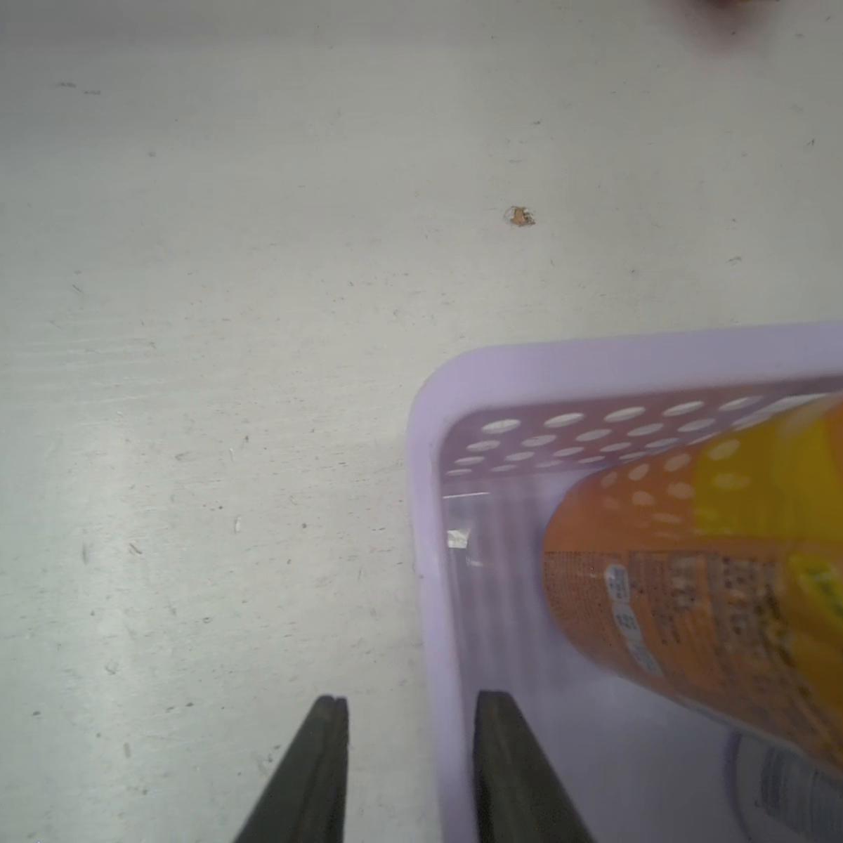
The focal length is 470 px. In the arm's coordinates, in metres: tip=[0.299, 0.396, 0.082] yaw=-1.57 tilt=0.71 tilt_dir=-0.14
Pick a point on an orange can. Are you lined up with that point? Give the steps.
Orange can: at (785, 569)
Spot straight below the gripper: (362, 651)
Gap right in the picture: about 0.063 m
Gap up in the picture: about 0.026 m
Picture right, in the arm's axes = (cos(yaw), sin(yaw)) = (cos(-1.57), sin(-1.57)) = (0.001, -1.000)
Picture up, in the arm's axes = (-sin(yaw), cos(yaw)) = (1.000, 0.001)
Move = gap right * picture right + gap up * picture up = 0.063 * (0.001, -1.000) + 0.026 * (1.000, 0.001) = (0.026, -0.063) m
New position = tip + move = (0.299, 0.396) + (0.026, -0.063) = (0.325, 0.333) m
Distance to move = sqrt(0.026^2 + (-0.063)^2) = 0.068 m
Lined up (within 0.02 m)? 0.068 >= 0.02, so no
